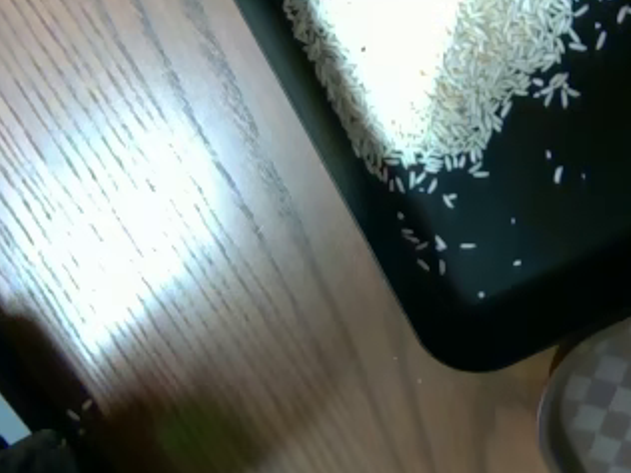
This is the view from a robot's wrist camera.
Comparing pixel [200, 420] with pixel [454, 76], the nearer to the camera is pixel [454, 76].
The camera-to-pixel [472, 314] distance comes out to 263 millimetres.
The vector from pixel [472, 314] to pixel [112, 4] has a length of 183 millimetres.
